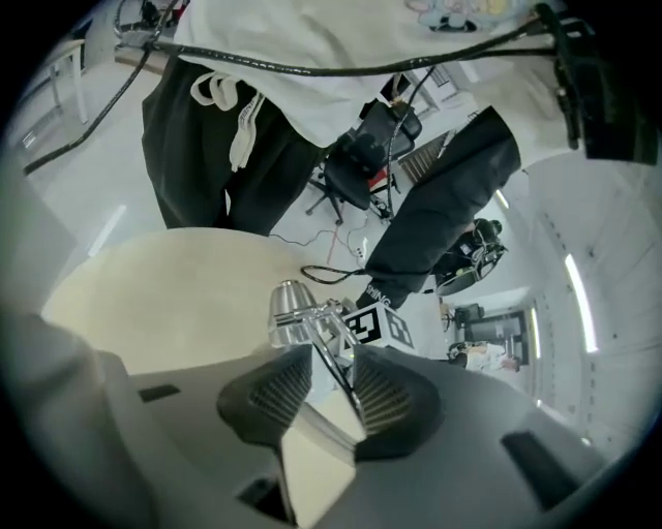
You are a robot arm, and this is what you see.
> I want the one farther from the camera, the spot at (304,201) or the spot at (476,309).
The spot at (476,309) is deeper.
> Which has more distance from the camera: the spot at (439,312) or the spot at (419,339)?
The spot at (439,312) sits farther back.
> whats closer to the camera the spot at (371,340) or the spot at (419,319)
Closer: the spot at (371,340)
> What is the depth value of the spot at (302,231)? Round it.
It's 5 feet away.
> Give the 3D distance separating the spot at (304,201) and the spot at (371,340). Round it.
About 5 feet, straight-line.
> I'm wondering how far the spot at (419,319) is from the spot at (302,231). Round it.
Estimated: 8 feet.
